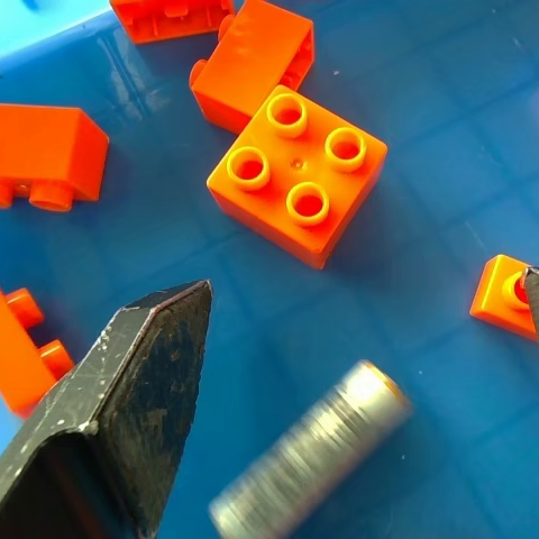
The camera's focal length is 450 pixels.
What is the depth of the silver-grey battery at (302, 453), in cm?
9.9
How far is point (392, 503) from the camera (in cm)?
10.5
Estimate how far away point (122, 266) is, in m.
0.12
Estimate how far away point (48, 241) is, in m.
0.12
